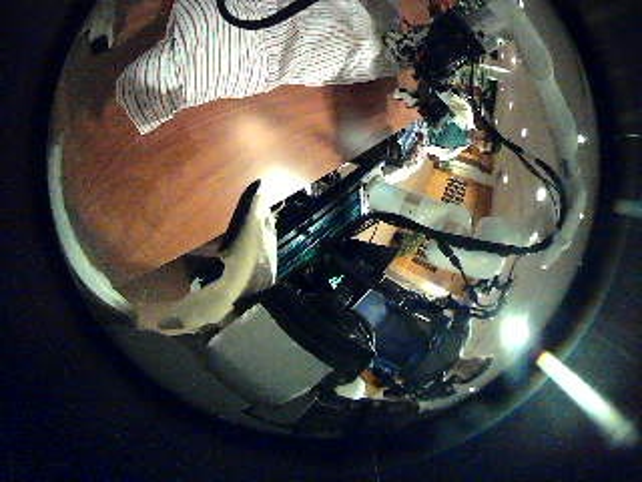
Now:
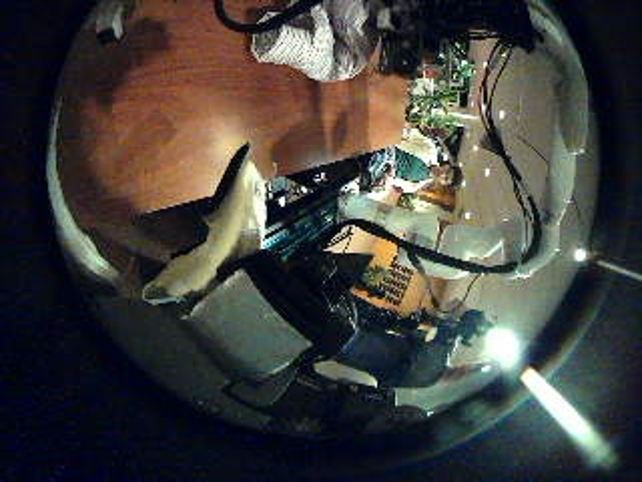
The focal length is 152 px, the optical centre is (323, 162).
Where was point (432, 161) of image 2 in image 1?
[468, 126]
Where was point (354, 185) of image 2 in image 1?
[378, 172]
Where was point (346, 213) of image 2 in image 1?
[369, 205]
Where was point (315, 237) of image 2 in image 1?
[336, 233]
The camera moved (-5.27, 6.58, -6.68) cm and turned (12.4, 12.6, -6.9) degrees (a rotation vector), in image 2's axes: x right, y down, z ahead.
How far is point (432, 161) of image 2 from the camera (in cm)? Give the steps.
In image 1: (468, 126)
Lens distortion: too large to triangulate
Estimated depth ≈ 114.8 cm
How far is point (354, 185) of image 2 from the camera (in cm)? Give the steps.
In image 1: (378, 172)
Lens distortion: small
Without the rotation = (378, 172) rotated by (-12.4, -12.6, 6.9) degrees = (340, 209)
Shift in y = 209 − 185 = 24 px
Pixels from centre = 209 − 162 = 47 px
Depth = (focal length × move down − pixels from centre × move ahead) / shift = (152 × 6.58 − 47 × (-6.68)) / 24 = (1000.16 − (-313.96)) / 24 = 1314.12 / 24 = 54.8 cm
